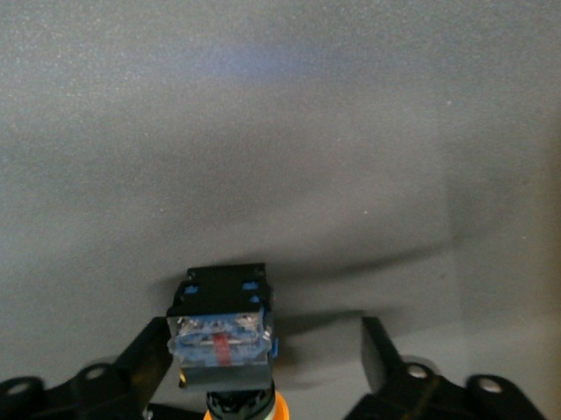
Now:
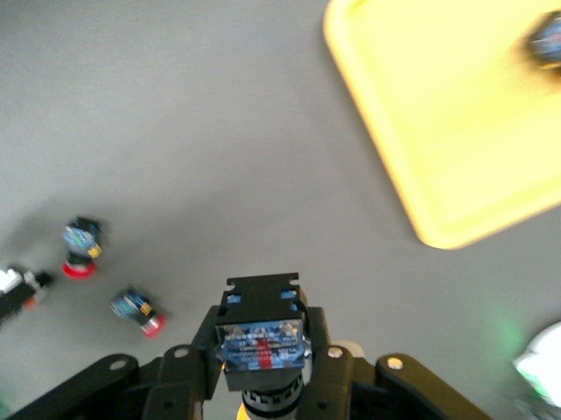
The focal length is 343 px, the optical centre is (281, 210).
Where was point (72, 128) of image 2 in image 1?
out of view
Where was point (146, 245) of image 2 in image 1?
out of view
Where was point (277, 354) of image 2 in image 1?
moved
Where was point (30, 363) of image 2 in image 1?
out of view
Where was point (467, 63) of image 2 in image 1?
out of view
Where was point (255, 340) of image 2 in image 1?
moved
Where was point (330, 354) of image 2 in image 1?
on the gripper
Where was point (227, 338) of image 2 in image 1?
moved
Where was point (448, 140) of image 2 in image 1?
out of view
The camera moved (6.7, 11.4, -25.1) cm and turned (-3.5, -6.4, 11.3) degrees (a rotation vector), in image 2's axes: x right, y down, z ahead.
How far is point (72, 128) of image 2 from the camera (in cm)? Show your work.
Match in image 1: out of view, so can't triangulate
Depth ≈ 39.4 cm
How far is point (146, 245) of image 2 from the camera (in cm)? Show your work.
Match in image 1: out of view, so can't triangulate
Depth ≈ 47.2 cm
